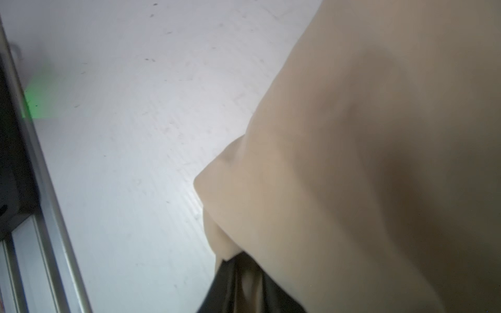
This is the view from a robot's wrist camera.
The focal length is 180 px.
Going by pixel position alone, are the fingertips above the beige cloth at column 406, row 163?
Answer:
No.
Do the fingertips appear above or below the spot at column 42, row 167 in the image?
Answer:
Below.
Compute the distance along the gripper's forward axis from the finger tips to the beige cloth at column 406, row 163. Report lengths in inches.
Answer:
About 0.9in.
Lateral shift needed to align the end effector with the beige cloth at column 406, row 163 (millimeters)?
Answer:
88mm to the right.
